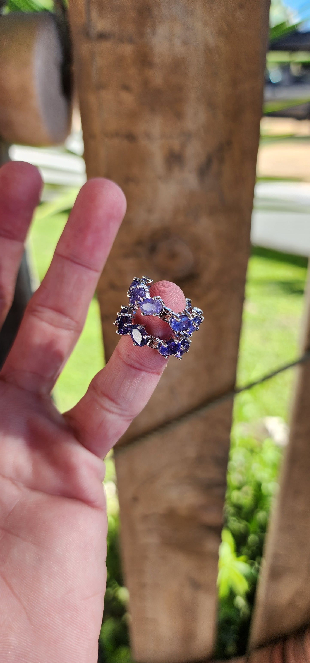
- Across, is the sterling silver setting bigger than 0.42 in? Return a boolean.
= True
- Please report the distance between the lens and the sterling silver setting. I need it in inches. Round it. Number only.
= 7
